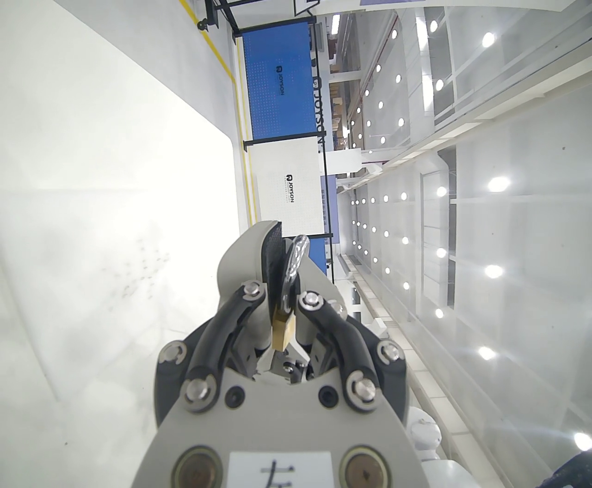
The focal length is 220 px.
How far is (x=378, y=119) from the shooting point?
26.590 feet

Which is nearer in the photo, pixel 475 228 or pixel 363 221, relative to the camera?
pixel 475 228

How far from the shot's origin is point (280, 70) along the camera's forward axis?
2871mm

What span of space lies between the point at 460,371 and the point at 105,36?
8.193 metres

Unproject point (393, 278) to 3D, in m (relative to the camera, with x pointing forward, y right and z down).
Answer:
(8.239, 3.972, 1.303)

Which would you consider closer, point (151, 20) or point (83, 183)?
point (83, 183)

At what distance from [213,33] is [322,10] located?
1241 mm

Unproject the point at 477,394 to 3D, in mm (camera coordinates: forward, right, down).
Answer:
(4934, 4577, 3625)

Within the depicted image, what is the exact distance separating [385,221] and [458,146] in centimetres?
355.3

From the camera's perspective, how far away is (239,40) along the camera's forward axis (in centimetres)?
289.7

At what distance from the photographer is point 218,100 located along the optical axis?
7.766 ft

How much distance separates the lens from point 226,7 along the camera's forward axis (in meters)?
2.296

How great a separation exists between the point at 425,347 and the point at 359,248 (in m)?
4.293

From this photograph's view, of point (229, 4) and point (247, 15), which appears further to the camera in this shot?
point (247, 15)

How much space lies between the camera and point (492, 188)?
15.564 ft

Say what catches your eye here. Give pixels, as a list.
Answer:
- lock (282, 331)
- shackle (294, 259)

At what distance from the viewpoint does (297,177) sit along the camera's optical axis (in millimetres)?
3107

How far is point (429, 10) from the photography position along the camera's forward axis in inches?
209.11
